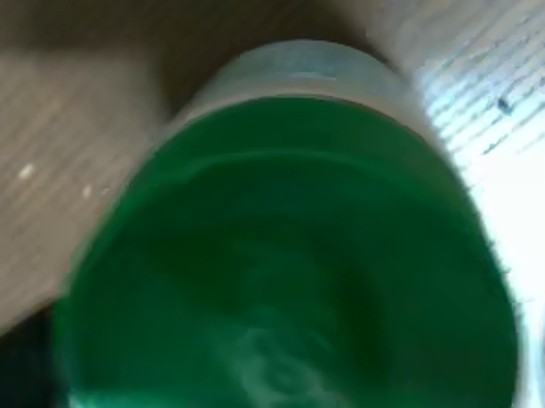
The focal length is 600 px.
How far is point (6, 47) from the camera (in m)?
0.159
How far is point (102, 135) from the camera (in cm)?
16.4
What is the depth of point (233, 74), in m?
0.132
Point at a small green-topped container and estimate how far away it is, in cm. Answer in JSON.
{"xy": [289, 316], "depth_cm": 7.8}
